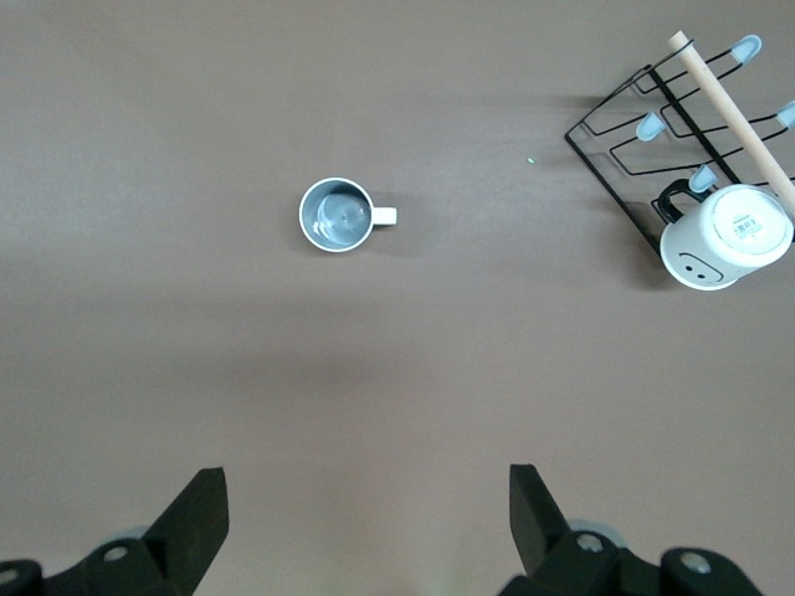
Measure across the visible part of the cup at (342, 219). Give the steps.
Physical size ~ 9.7 cm
Opposite edges: (305, 193), (367, 236)
Size in the image = sqrt((367 - 305)**2 + (236 - 193)**2) = 75 px
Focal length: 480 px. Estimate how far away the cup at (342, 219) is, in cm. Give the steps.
Depth = focal length * physical size / size in the image = 480 * 9.7 / 75 = 62.1 cm
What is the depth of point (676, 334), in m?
0.640
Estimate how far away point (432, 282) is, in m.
0.638
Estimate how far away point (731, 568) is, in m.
0.095
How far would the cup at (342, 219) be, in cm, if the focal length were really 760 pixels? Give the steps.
Depth = focal length * physical size / size in the image = 760 * 9.7 / 75 = 98.3 cm
